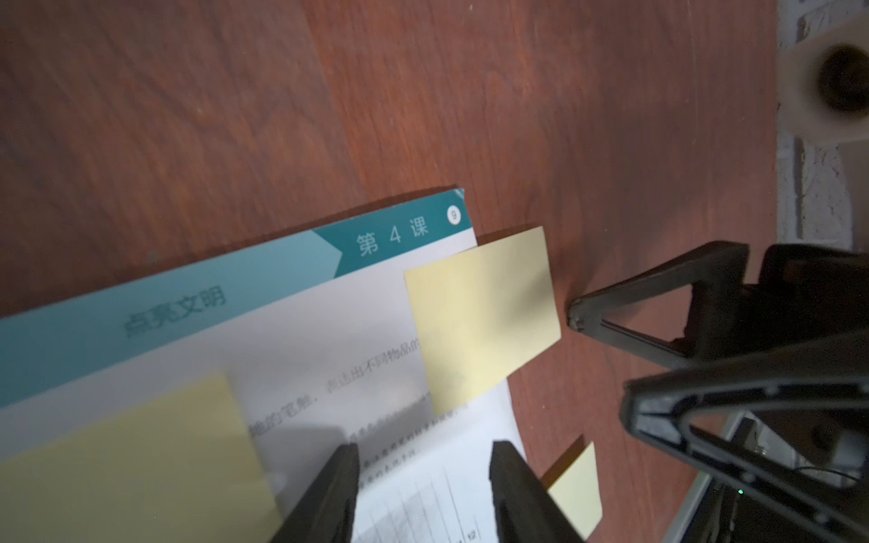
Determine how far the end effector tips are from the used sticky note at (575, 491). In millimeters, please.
About 127 mm from the used sticky note at (575, 491).

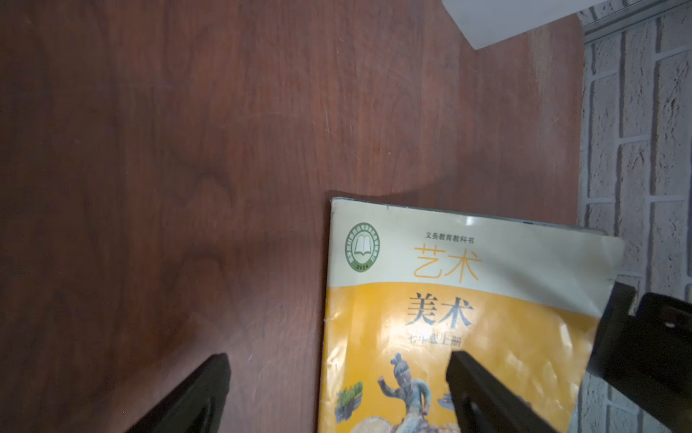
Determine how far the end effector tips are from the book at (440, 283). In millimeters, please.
About 93 mm from the book at (440, 283).

